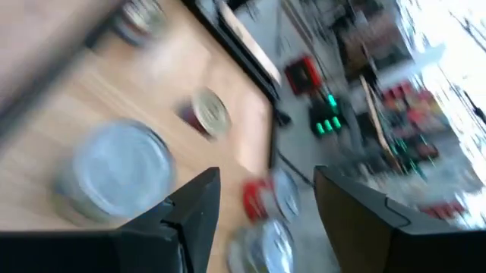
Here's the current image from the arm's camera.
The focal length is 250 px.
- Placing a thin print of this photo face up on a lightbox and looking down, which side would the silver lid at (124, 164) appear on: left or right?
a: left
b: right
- a
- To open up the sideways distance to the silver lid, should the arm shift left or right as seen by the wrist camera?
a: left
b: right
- b
